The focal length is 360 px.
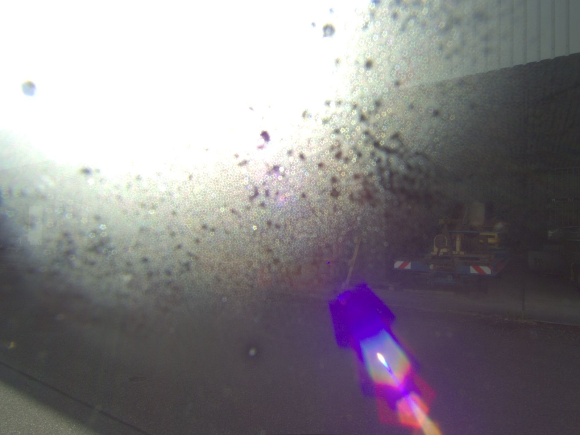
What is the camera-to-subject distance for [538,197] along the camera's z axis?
1700 cm

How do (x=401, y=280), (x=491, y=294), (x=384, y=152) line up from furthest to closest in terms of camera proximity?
(x=384, y=152)
(x=401, y=280)
(x=491, y=294)

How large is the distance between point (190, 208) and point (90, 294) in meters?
12.5

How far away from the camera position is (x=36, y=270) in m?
11.8

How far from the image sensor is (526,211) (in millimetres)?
17131

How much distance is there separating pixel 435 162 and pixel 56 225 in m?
17.8

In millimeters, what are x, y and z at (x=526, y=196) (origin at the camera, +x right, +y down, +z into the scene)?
(11715, -1010, 17168)

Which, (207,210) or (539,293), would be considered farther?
(207,210)

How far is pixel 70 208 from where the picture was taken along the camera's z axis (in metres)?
14.1

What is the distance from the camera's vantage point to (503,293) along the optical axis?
24.8 feet

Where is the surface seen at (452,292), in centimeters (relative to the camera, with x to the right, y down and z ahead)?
(338, 150, 723)

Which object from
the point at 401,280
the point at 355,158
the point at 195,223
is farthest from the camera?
the point at 195,223

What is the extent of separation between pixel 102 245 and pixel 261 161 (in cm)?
852

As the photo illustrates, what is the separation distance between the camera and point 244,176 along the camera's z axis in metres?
23.0

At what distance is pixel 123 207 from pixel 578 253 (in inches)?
701

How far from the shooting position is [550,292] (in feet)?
24.8

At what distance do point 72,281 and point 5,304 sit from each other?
2856 mm

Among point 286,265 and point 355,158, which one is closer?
point 286,265

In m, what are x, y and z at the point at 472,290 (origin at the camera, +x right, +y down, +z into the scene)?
(4.14, 1.59, 7.87)

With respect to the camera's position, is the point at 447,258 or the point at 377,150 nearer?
the point at 447,258

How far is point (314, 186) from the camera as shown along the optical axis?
24.1 meters

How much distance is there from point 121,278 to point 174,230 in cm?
660

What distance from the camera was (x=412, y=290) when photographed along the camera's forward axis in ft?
24.8
